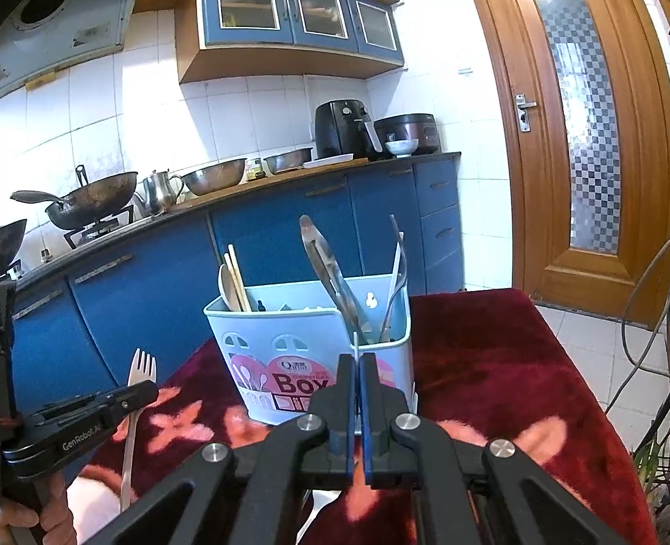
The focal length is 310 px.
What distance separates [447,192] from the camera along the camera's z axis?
140.5 centimetres

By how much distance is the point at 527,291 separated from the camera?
1378mm

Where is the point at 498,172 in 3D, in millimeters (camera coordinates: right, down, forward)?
(792, -498, 1291)

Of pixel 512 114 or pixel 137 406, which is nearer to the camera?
pixel 137 406

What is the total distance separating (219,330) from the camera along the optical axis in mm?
281

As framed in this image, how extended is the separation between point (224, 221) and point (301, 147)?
0.866 m

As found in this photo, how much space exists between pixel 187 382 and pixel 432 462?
440mm

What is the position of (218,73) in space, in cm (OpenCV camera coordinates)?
(-50.2, -83.6, 102.2)

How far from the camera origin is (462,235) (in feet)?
5.151

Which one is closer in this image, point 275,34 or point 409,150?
point 275,34

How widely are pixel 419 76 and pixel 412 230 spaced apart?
2.997ft

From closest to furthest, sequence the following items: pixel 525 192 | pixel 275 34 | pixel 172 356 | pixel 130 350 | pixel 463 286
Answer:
pixel 130 350, pixel 172 356, pixel 275 34, pixel 525 192, pixel 463 286

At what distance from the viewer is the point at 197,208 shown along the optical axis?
0.661 metres

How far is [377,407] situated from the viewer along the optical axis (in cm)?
8.7

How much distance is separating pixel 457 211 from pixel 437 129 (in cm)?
45.9

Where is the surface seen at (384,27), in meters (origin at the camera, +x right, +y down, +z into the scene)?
(0.241, -1.325, 1.244)

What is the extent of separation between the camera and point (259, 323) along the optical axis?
255 millimetres

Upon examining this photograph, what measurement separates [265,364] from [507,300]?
39.6 cm

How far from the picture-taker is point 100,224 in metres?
0.687

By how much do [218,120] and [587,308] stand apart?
192.3 cm

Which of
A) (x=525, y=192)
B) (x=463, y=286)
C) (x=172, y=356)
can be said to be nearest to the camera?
(x=172, y=356)

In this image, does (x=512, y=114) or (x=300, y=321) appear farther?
(x=512, y=114)

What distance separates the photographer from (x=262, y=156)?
130.2cm
